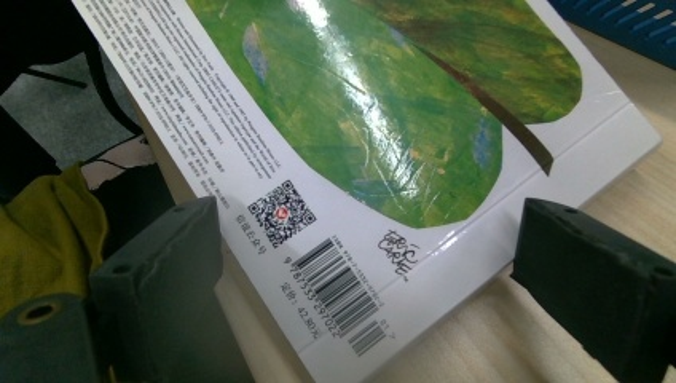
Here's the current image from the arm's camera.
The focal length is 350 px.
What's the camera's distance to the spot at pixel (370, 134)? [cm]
approx. 9.9 cm
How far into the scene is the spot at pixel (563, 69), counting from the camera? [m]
approx. 0.121 m
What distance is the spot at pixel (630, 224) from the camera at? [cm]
approx. 11.2 cm
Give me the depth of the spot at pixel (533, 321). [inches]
approx. 4.2 in
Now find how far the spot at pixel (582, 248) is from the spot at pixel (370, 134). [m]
approx. 0.057 m
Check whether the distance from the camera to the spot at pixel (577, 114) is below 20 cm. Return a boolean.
true
